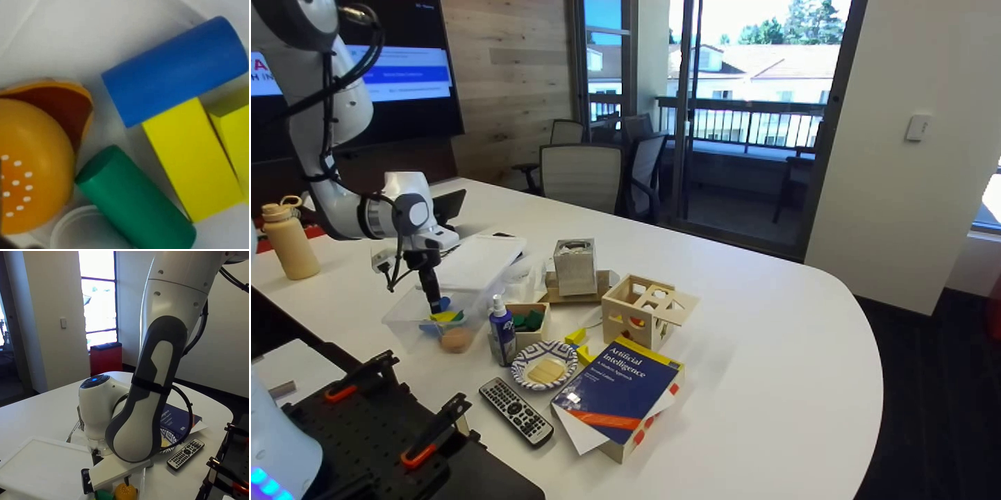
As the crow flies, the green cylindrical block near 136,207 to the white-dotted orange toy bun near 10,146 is 6.7 centimetres.
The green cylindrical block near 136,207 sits 24.1 centimetres from the camera.
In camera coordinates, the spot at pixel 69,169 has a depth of 24.0 centimetres.
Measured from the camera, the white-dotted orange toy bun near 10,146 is 22.2 centimetres away.
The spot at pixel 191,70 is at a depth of 22.4 centimetres.
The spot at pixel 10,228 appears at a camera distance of 23.6 centimetres.
